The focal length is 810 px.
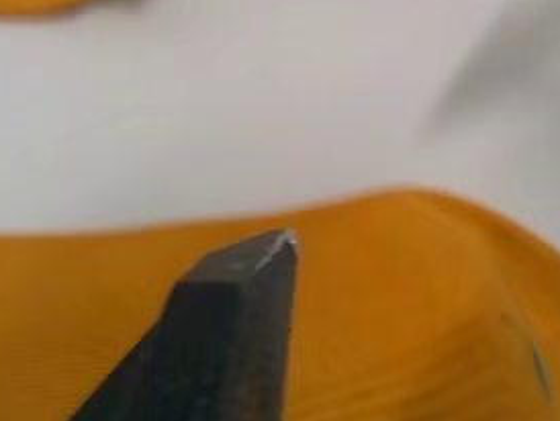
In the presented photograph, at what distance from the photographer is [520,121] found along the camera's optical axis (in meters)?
0.217

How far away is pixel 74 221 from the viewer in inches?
6.15

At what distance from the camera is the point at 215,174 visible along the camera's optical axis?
6.87 inches

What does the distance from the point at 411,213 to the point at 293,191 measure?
0.027m

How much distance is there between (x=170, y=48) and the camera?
0.198 metres

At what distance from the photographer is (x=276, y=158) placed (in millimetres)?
183

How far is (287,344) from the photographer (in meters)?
0.089

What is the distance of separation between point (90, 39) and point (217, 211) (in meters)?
0.056

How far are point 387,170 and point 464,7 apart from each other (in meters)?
0.091

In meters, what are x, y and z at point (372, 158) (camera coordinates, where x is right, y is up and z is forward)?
(0.022, 0.012, 0.191)

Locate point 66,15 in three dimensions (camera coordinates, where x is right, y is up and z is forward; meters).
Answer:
(-0.049, 0.046, 0.195)

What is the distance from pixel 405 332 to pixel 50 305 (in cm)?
6.0

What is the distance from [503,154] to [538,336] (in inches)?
2.48

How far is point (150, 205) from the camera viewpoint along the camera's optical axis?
0.538ft

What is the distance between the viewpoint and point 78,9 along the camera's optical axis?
19.8 cm

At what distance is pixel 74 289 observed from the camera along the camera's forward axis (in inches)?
5.61

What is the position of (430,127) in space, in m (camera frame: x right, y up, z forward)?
(0.038, 0.021, 0.204)
